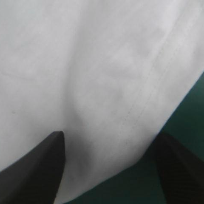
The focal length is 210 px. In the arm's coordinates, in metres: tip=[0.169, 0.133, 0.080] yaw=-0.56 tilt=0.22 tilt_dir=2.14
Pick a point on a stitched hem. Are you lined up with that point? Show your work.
Stitched hem: at (152, 81)
Going straight down, the gripper lands at: (111, 147)
Gap right in the image ≈ 0.020 m
Gap up in the image ≈ 0.041 m
Image right, in the arm's axes = (cos(yaw), sin(yaw)) = (cos(-0.56), sin(-0.56)) = (0.847, -0.531)
Image up, in the arm's axes = (-sin(yaw), cos(yaw)) = (0.531, 0.847)
Move = gap right × image right + gap up × image up = 0.020 × (0.847, -0.531) + 0.041 × (0.531, 0.847) = (0.039, 0.024) m
New position = tip + move = (0.169, 0.133) + (0.039, 0.024) = (0.208, 0.157) m
Distance to move = √(0.039² + 0.024²) = 0.046 m
Lined up (within 0.02 m)? 0.046 ≥ 0.02, so no
